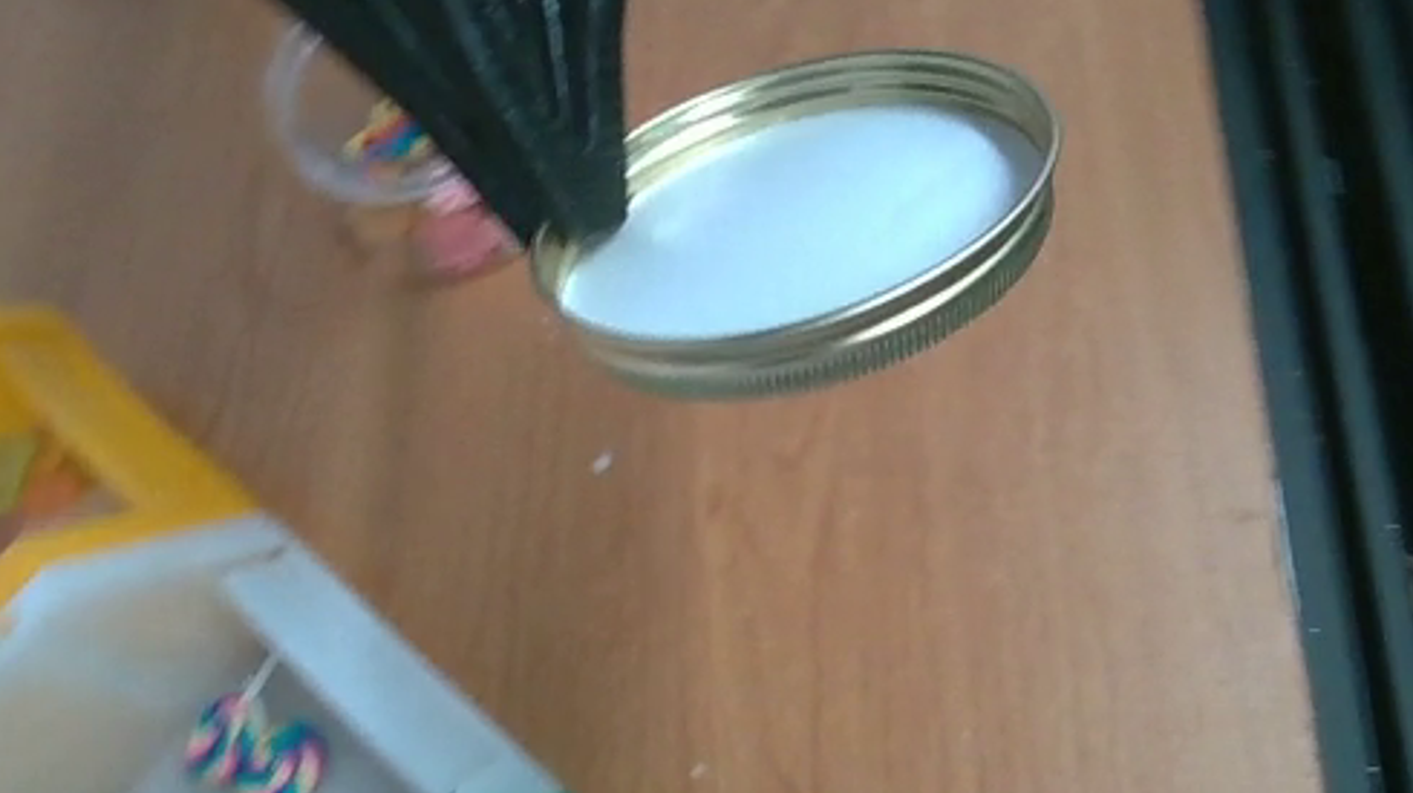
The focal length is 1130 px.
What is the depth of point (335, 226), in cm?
39.1
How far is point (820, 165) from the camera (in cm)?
19.3
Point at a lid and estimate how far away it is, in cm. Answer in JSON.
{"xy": [831, 211], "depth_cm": 18.1}
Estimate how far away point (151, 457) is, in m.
0.32
